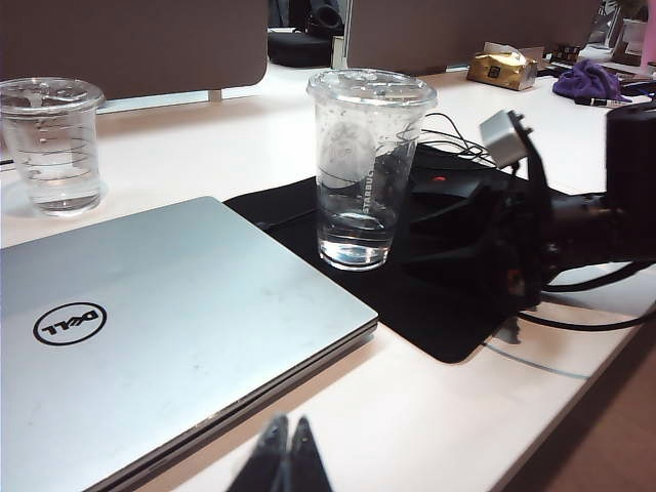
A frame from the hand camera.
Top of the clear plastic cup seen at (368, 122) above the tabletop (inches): 6.0
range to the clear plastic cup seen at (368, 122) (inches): 12.1
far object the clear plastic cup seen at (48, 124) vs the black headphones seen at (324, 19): black headphones
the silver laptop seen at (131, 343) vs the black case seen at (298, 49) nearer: silver laptop
